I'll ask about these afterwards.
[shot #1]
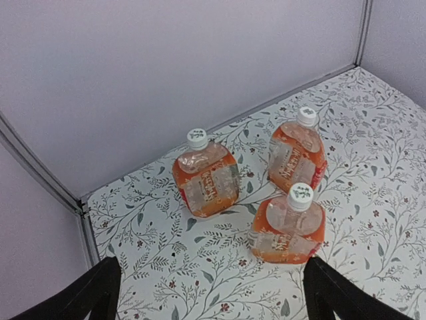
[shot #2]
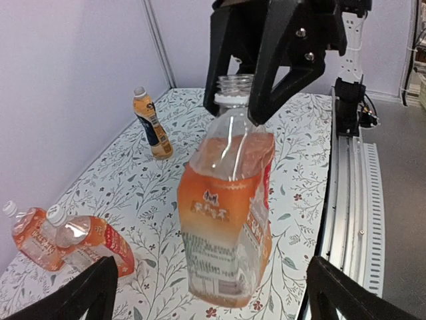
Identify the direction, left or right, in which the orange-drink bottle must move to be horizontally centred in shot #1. left
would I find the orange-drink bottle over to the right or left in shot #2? left
